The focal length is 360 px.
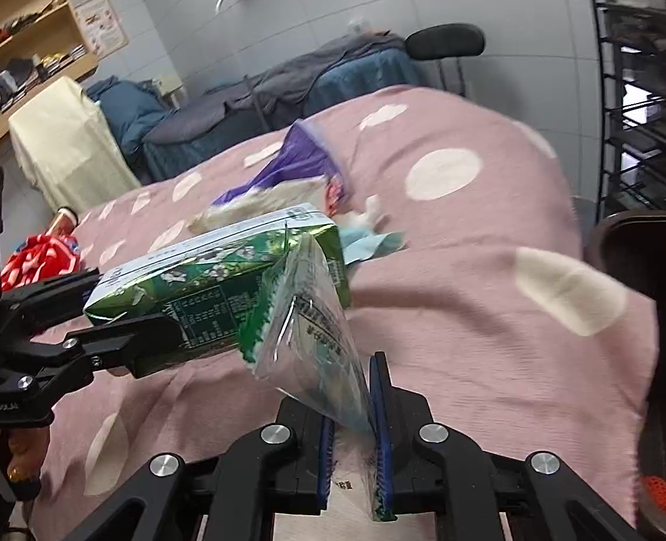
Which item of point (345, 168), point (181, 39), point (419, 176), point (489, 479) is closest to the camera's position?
point (489, 479)

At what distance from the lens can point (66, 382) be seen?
0.11 m

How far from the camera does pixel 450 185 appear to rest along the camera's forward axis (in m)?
0.28

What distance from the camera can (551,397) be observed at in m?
0.13

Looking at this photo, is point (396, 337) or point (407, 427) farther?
point (396, 337)

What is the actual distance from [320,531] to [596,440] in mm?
134

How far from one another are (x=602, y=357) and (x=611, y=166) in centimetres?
68.7

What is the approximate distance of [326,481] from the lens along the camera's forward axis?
0.07 meters

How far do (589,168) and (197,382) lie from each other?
144.1 centimetres

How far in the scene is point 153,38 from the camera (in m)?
2.39

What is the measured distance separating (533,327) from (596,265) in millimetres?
150

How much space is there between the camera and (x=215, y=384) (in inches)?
7.92

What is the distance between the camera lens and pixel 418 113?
39.1 centimetres

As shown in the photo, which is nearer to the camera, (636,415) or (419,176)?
(636,415)

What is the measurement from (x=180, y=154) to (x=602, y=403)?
1.89 meters

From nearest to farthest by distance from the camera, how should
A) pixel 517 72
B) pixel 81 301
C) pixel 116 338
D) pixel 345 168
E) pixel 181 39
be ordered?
1. pixel 116 338
2. pixel 81 301
3. pixel 345 168
4. pixel 517 72
5. pixel 181 39

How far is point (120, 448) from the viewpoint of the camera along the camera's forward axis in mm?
191

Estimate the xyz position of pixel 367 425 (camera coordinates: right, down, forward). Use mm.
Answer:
(9, 40, 88)

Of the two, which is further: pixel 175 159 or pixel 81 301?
pixel 175 159

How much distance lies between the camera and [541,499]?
0.165 feet

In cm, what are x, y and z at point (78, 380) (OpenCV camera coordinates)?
(-10.2, 4.3, 11.3)

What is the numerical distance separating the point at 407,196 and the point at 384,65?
993 mm

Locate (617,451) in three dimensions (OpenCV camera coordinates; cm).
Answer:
(14.8, 9.6, 12.8)
